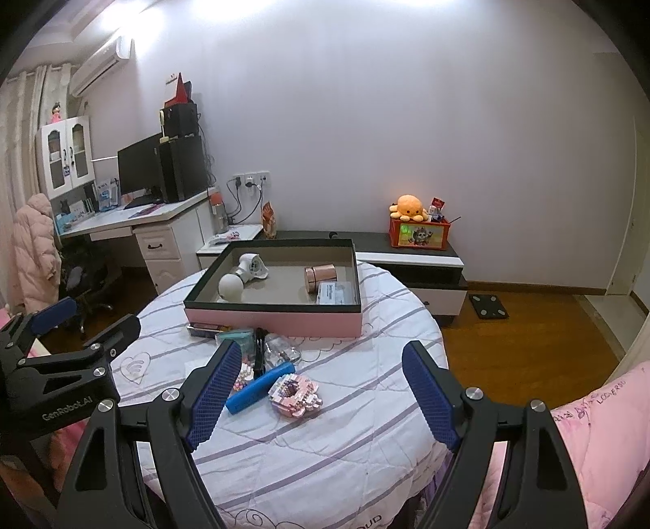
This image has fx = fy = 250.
Which of the low cabinet near (410, 252) and the point near (295, 395) is at the front, depth-wise?
Answer:
The point near (295, 395).
Let me know the depth of the spot at pixel (360, 486).
Answer:
18.0 cm.
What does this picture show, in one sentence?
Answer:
It shows two black grippers with blue pads in front of a round table with an open box on it, in a room with a desk, a low cabinet and a plain pale wall.
Taking the blue stick near (260, 387) as the reference, how far behind it is the spot at pixel (291, 210) in depth?
Answer:
123.9 cm.
Kindly provide the distance between the blue stick near (260, 387) and the point near (295, 395).
Answer:
4.5 cm.
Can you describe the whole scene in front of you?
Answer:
I'm looking at a room with a round table covered in a white striped cloth, holding an open box with a few items inside and some loose things beside it, including a blue cylinder and a scrunchie. Behind it are a white desk with a monitor and a black speaker, and a low cabinet with an orange plush toy on top. A pale pink padded coat hangs on the left, and black gripper arms with blue pads reach in from the bottom of the view.
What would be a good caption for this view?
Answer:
Robot grippers at a cloth-covered table
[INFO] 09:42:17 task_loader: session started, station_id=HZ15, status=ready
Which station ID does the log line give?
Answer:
HZ15
